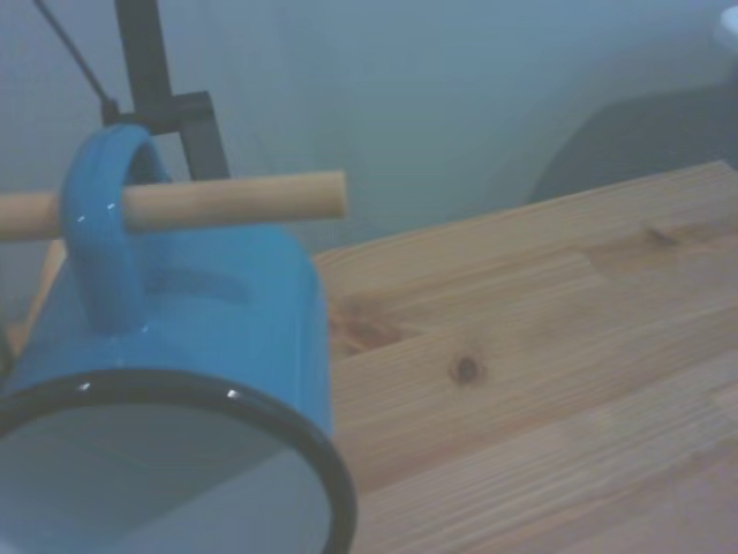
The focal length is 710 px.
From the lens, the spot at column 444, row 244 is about 47.0 centimeters away.
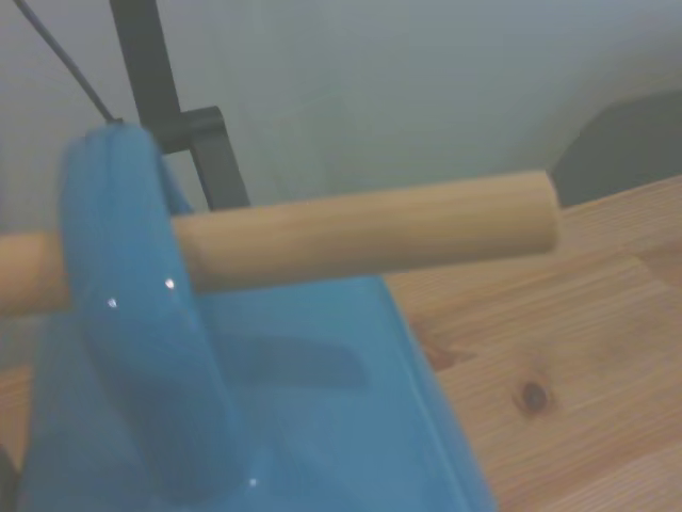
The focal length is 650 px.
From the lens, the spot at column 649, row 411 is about 32.1 centimeters away.
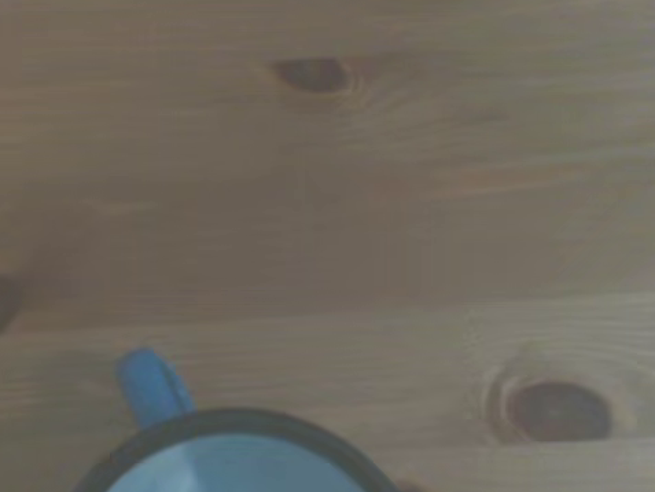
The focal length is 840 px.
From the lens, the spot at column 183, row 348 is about 27.6 centimeters away.
